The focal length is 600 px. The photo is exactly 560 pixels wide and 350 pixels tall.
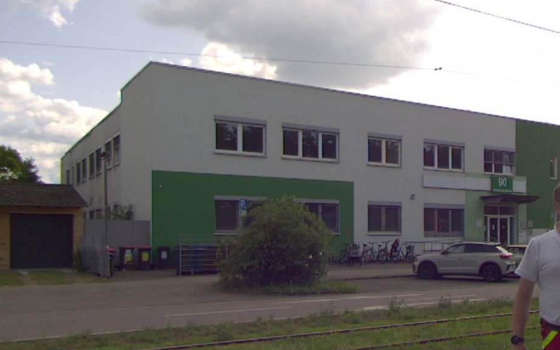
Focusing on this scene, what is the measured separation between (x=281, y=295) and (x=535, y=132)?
3078cm

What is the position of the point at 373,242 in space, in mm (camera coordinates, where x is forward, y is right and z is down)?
(34070, 5418, 3699)

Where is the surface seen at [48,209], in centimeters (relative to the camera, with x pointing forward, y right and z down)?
(2736, -974, 150)

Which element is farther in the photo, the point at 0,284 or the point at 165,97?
the point at 165,97

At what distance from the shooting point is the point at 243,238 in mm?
19834

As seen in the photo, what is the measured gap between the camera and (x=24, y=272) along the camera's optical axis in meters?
24.2

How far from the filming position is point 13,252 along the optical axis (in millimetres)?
26609

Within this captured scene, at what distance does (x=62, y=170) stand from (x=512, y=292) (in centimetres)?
5517

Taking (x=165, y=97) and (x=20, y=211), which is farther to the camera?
(x=165, y=97)

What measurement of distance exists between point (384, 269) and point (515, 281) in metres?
22.4

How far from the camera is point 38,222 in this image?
27.2 metres

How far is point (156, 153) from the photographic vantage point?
95.5 ft

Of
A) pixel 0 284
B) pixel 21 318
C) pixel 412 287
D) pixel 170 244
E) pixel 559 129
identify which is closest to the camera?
pixel 21 318

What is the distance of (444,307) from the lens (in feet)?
36.5

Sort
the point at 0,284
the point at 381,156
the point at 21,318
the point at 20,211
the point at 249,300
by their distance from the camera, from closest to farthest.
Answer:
the point at 21,318
the point at 249,300
the point at 0,284
the point at 20,211
the point at 381,156

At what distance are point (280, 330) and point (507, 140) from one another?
34.5 metres

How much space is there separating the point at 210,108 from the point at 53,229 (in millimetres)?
8876

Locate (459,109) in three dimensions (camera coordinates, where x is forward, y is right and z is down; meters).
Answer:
(37.66, 11.43, -4.04)

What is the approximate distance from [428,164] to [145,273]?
19.2m

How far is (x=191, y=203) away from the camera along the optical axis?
29.6 meters

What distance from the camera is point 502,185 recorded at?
3863 centimetres

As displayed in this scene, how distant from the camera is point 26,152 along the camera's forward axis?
44.8 metres

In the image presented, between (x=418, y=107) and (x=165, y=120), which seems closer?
(x=165, y=120)
